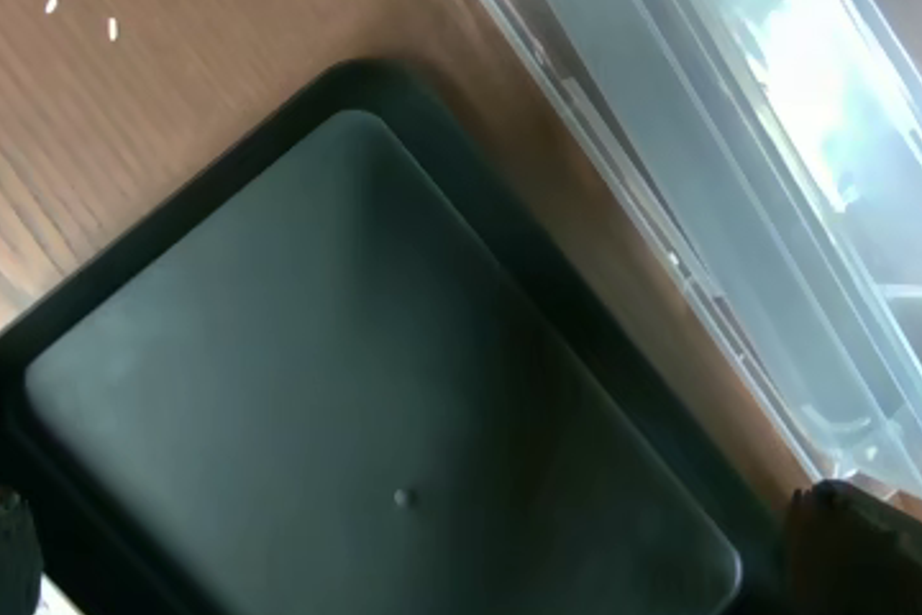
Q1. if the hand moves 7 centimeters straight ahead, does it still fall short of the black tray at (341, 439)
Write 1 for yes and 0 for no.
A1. 1

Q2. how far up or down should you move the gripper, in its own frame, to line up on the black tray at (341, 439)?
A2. down by 12.6 centimeters

